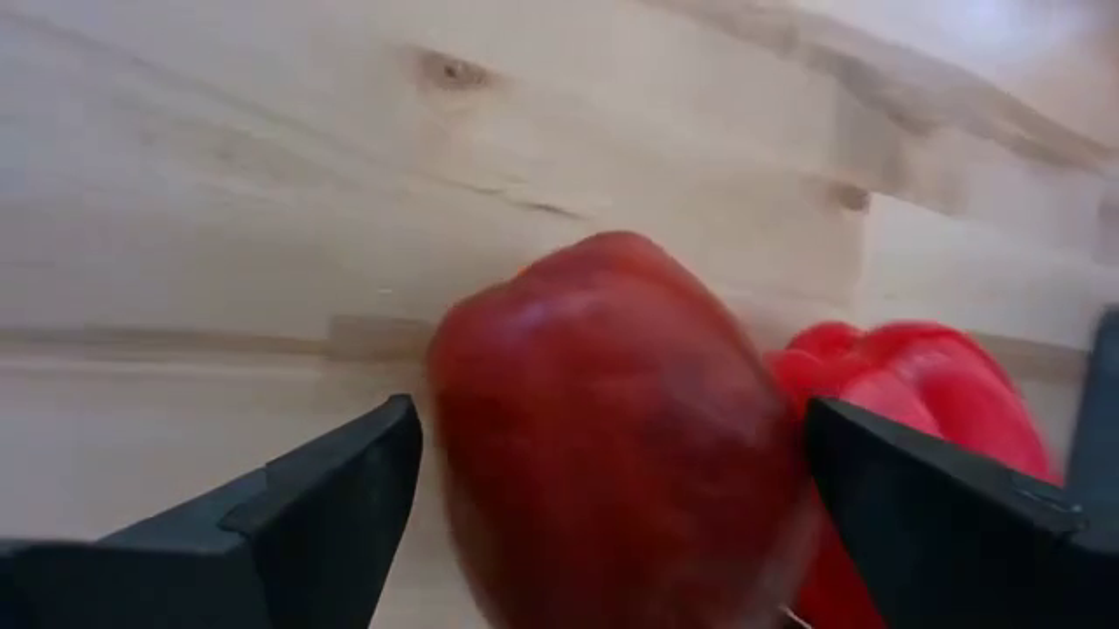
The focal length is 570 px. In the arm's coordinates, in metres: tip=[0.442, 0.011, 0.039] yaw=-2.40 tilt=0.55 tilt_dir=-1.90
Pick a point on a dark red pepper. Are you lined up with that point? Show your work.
Dark red pepper: pixel (611, 435)
Going straight down, the gripper lands at: (616, 419)
Gap right in the image ≈ -0.014 m
Gap up in the image ≈ 0.003 m
Image right, in the arm's axes = (cos(yaw), sin(yaw)) = (cos(-2.40), sin(-2.40)) = (-0.737, -0.675)
Image up, in the arm's axes = (-sin(yaw), cos(yaw)) = (0.675, -0.737)
Move = gap right * image right + gap up * image up = -0.014 * (-0.737, -0.675) + 0.003 * (0.675, -0.737) = (0.012, 0.007) m
Target = tip + move = (0.442, 0.011) + (0.012, 0.007) = (0.454, 0.018) m
Length of the move = sqrt(0.012^2 + 0.007^2) = 0.014 m
Lined up (within 0.02 m)? 0.014 < 0.02, so yes
